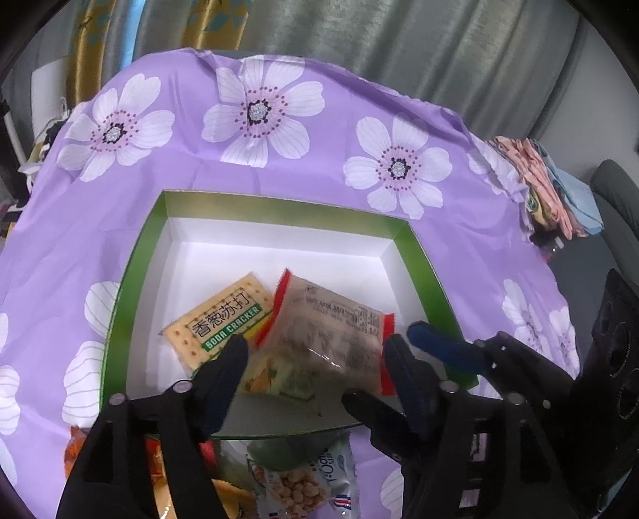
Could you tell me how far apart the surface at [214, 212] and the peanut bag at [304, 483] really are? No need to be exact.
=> 24 centimetres.
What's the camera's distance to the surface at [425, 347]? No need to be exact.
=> 14 centimetres.
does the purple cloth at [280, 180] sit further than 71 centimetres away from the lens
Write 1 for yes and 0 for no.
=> 0
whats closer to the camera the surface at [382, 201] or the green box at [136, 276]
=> The green box at [136, 276].
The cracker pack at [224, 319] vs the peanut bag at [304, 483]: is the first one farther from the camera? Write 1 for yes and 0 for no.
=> 1
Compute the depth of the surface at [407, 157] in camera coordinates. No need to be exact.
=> 45 centimetres.
